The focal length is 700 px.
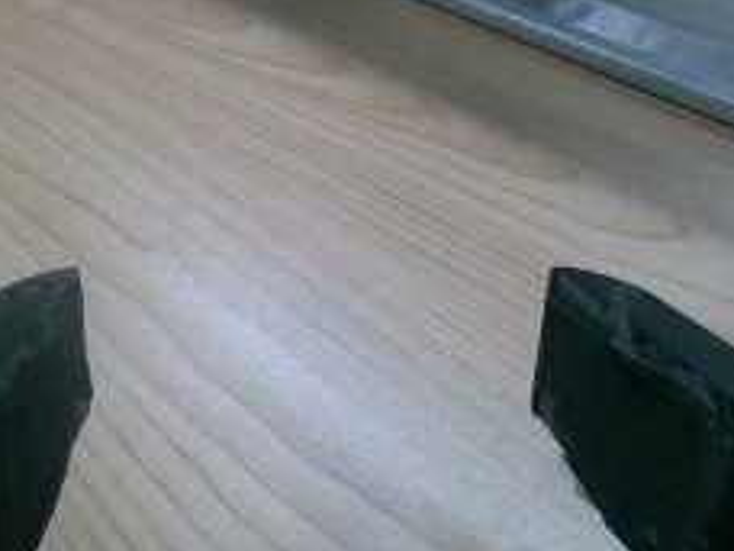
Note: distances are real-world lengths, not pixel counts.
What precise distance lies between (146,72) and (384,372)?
151mm

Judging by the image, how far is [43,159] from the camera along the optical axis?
23.4 cm

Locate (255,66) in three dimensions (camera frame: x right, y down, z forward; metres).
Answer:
(-0.041, -0.076, 0.252)

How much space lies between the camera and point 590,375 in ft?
0.302

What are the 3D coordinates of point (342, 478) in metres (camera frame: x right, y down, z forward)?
(-0.006, 0.049, 0.171)

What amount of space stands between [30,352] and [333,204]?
14.9cm

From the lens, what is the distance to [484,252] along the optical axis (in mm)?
204

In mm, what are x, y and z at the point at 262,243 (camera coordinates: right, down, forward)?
(-32, -10, 210)

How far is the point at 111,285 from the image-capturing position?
8.06 inches

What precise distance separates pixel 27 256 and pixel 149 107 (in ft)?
0.230

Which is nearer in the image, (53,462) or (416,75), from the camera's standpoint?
(53,462)

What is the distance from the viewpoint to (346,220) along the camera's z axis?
0.212 m

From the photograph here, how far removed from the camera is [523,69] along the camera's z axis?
0.790ft

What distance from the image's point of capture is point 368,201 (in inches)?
8.49

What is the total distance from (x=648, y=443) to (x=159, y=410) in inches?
5.25

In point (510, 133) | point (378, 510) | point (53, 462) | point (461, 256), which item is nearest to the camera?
point (53, 462)

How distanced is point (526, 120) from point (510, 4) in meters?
0.048

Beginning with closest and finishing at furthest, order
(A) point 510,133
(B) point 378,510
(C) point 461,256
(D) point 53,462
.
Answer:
(D) point 53,462, (B) point 378,510, (C) point 461,256, (A) point 510,133

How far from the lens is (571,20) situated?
0.796 feet

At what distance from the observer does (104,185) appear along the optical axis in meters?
0.226

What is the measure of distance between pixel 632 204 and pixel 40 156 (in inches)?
7.58

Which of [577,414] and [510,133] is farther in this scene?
[510,133]
